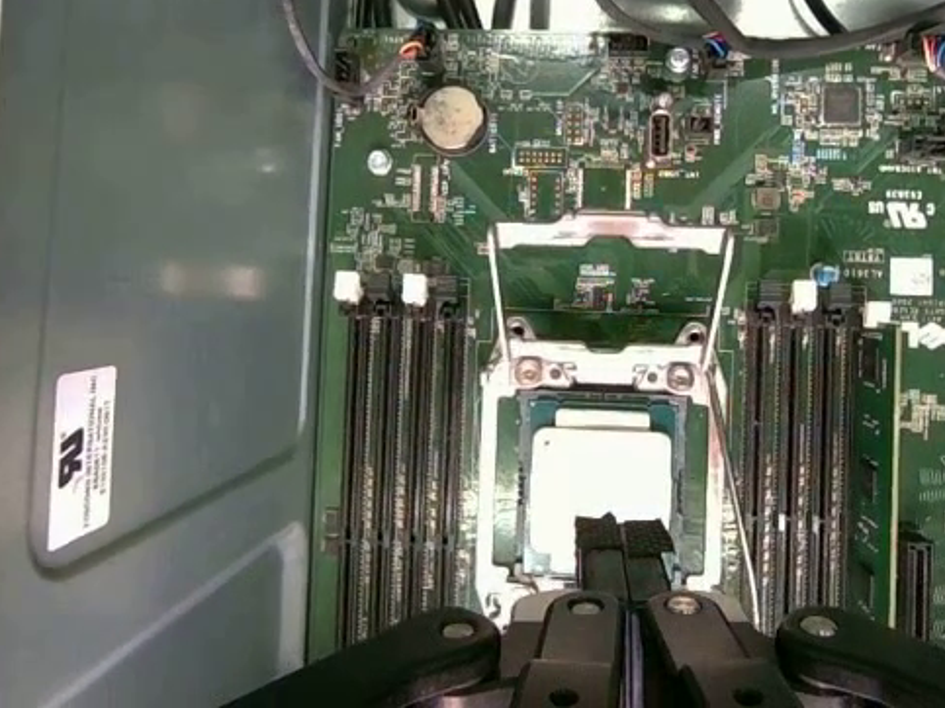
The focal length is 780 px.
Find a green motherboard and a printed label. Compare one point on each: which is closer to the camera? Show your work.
Green motherboard: pixel (863, 227), depth ≈ 24.1 cm
Printed label: pixel (81, 493), depth ≈ 13.7 cm
Compare the depths: 13.7 < 24.1
Closer to the camera: printed label
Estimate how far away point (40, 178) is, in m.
0.119
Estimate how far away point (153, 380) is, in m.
0.159
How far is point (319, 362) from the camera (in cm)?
24.6
